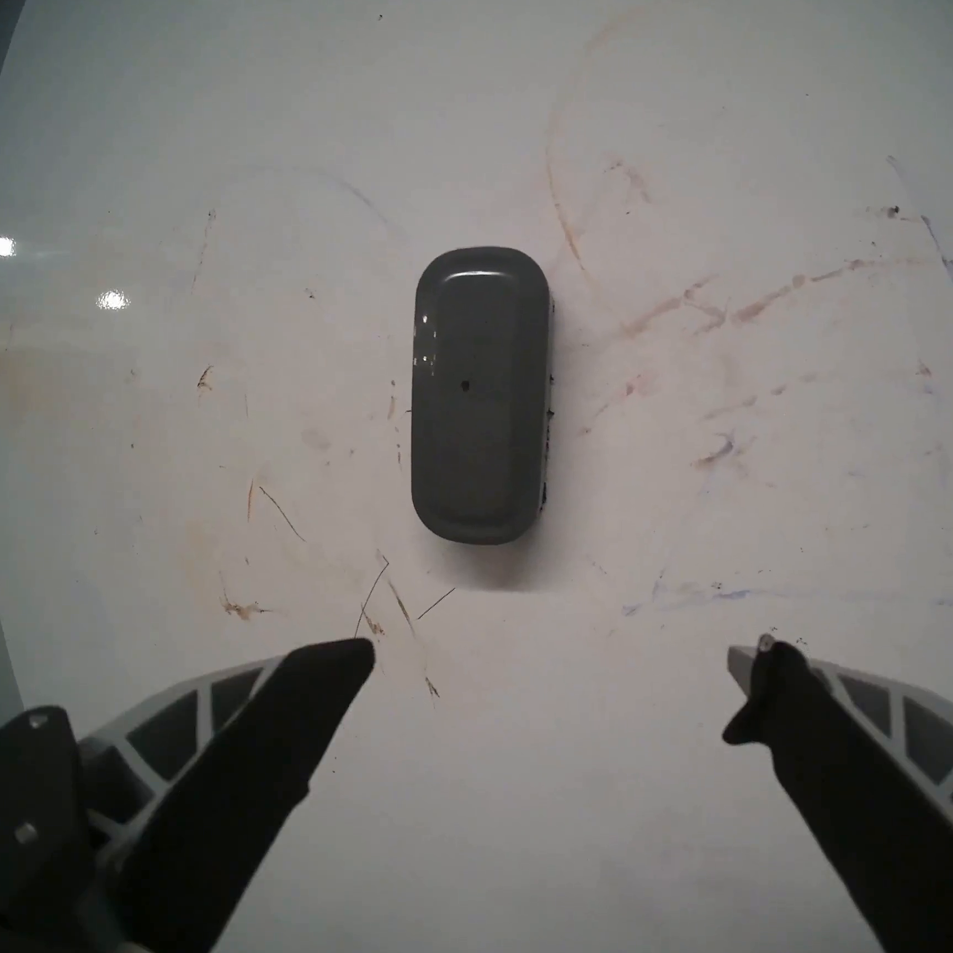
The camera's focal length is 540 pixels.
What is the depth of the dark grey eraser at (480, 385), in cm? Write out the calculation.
Physical size ~ 12.5 cm
Edges: (474, 543), (486, 247)
Apparent size = sqrt((486 - 474)**2 + (543 - 247)**2) = 296 px
Distance from the camera = focal length * physical size / apparent size = 540 * 12.5 / 296 = 22.8 cm
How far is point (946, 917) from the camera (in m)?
0.05
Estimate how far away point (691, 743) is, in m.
0.26
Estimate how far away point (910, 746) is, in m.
0.07
